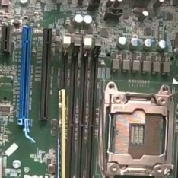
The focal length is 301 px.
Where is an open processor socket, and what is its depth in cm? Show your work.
Location: (137, 131)
Edge pixels: (135, 176), (137, 93)
Span in the image = sqrt((137 - 135)^2 + (176 - 93)^2) = 83 px
Physical span: about 8.5 cm
Distance from the camera = focal length * physical span / span in the image = 301 * 8.5 / 83 = 30.8 cm
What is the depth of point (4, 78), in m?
0.30
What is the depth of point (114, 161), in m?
0.31
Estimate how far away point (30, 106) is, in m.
0.30
